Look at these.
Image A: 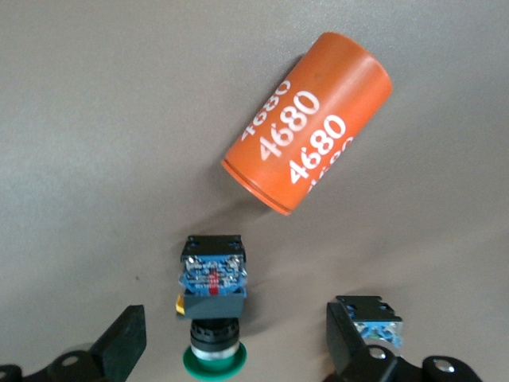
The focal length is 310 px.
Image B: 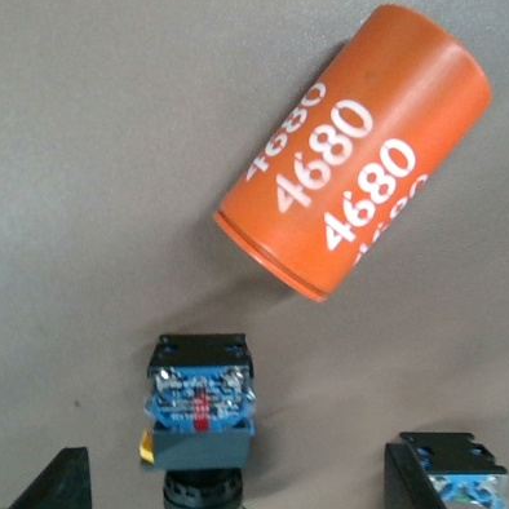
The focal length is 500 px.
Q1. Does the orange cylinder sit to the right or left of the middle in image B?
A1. right

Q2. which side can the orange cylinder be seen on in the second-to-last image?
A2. right

